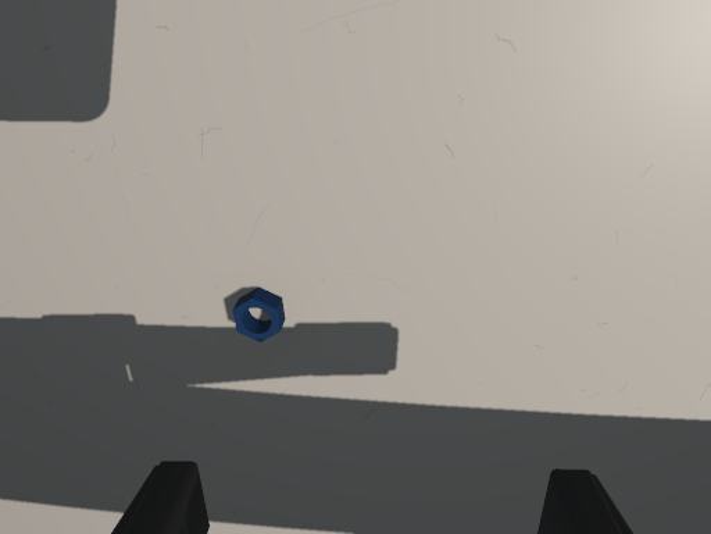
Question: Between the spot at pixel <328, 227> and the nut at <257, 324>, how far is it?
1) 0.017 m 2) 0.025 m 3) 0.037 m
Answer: 3)

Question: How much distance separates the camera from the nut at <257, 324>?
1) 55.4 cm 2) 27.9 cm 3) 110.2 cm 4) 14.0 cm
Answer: 4)

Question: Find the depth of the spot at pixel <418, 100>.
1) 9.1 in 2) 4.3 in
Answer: 2)

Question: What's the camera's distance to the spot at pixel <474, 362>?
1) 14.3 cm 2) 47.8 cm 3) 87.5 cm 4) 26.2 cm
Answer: 1)

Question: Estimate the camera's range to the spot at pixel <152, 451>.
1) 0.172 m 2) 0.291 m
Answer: 1)

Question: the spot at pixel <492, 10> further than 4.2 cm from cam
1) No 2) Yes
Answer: 2)

